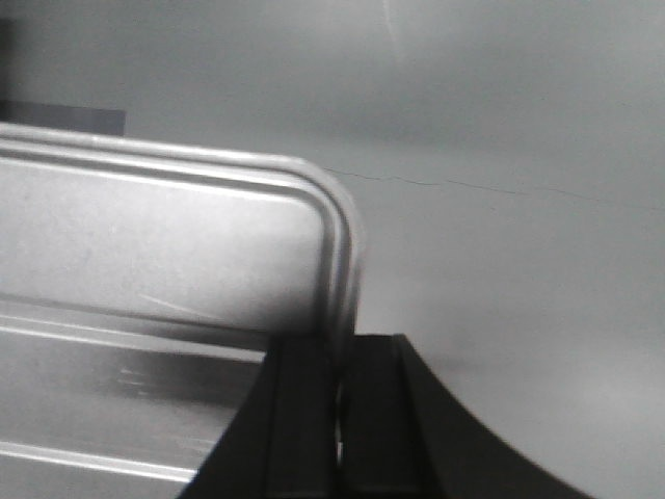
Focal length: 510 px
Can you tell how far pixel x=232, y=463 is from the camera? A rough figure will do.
0.07 meters
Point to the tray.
x=156, y=239
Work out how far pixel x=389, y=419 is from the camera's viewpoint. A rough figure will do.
0.09 meters
